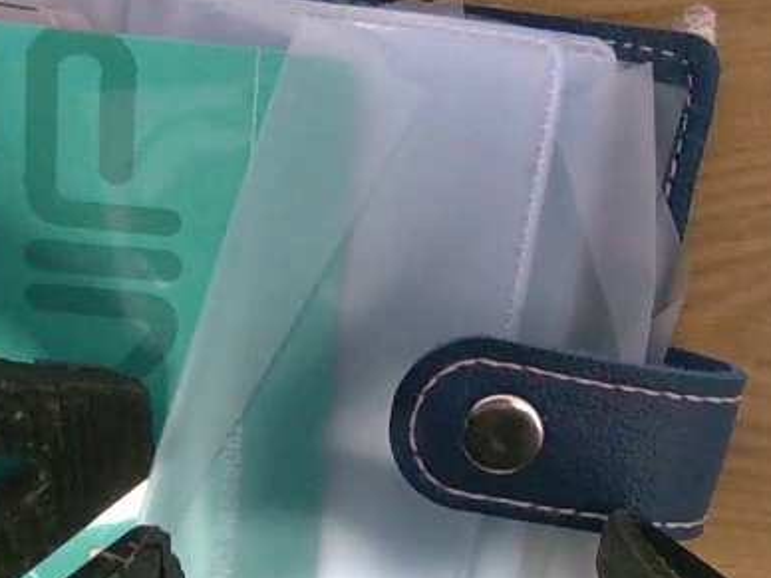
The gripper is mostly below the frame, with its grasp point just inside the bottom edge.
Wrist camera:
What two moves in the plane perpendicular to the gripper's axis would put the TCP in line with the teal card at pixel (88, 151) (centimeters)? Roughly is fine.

4 left; 5 up

